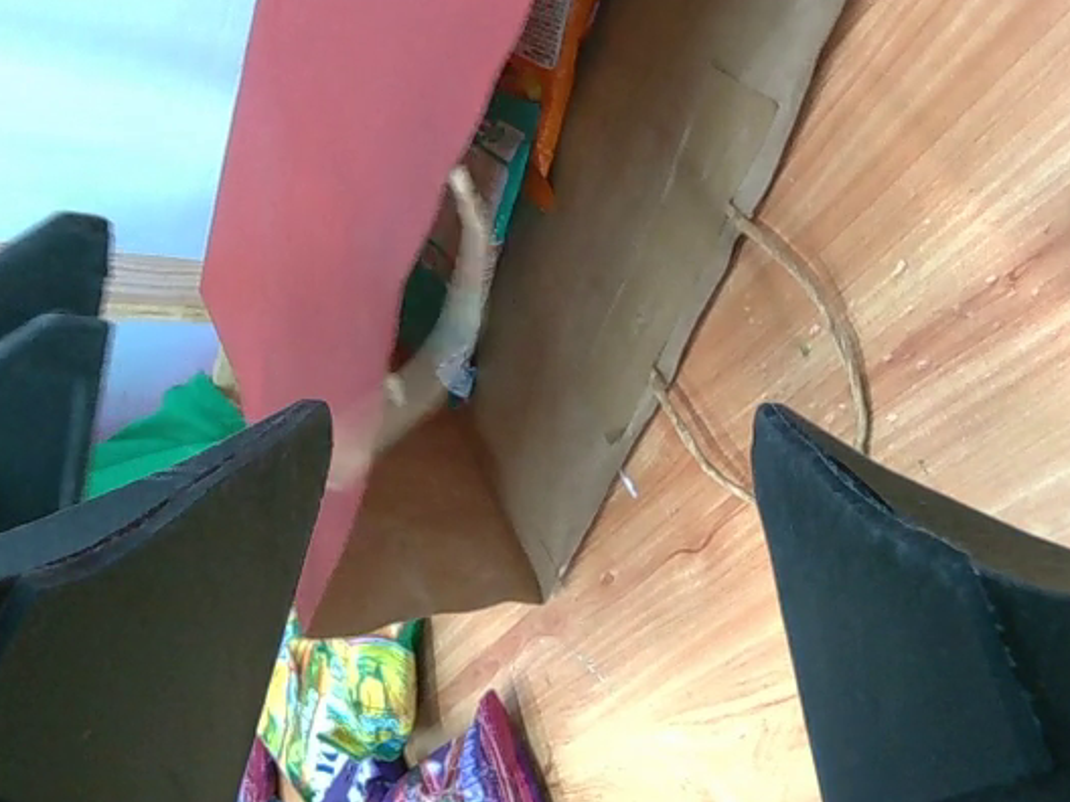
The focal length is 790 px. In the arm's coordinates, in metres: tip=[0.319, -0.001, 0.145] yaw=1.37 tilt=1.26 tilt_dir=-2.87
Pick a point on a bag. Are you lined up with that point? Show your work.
Bag: at (381, 37)
Going straight down, the gripper lands at: (929, 428)
Gap right in the picture ≈ -0.110 m
Gap up in the picture ≈ 0.129 m
Picture right, in the arm's axes = (cos(yaw), sin(yaw)) = (cos(1.37), sin(1.37)) = (0.199, 0.980)
Picture up, in the arm's axes = (-sin(yaw), cos(yaw)) = (-0.980, 0.199)
Move = gap right * picture right + gap up * picture up = -0.110 * (0.199, 0.980) + 0.129 * (-0.980, 0.199) = (-0.148, -0.082) m
Goal = tip + move = (0.319, -0.001) + (-0.148, -0.082) = (0.171, -0.083) m
Distance to move = sqrt((-0.148)^2 + (-0.082)^2) = 0.169 m
Lined up (within 0.02 m)? 0.169 >= 0.02, so no
